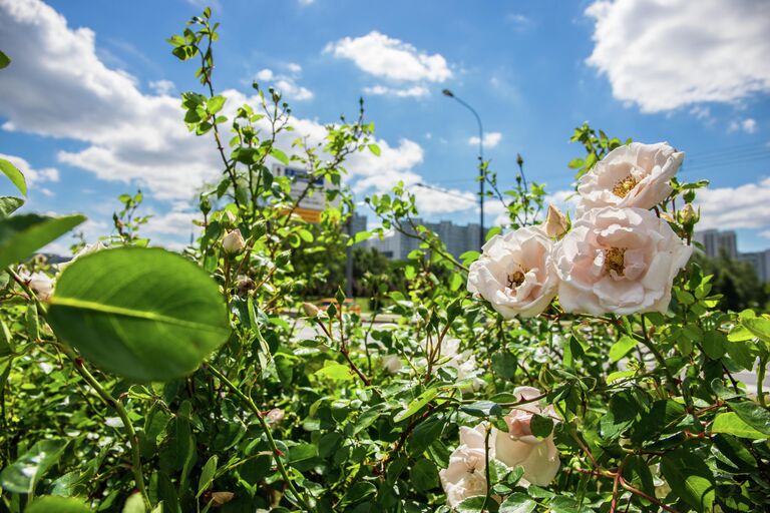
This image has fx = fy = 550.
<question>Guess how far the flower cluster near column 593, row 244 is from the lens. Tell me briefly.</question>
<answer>Its depth is about 12.5 inches.</answer>
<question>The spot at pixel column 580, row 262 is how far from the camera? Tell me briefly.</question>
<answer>It's roughly 12.5 inches from the lens.</answer>
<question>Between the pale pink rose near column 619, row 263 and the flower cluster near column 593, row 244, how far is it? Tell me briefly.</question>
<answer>Around 0.8 inches, point to point.</answer>
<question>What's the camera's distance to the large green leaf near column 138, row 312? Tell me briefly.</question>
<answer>That's 5.9 inches.</answer>
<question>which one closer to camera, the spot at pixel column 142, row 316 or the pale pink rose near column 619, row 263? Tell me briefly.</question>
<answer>That would be the spot at pixel column 142, row 316.</answer>
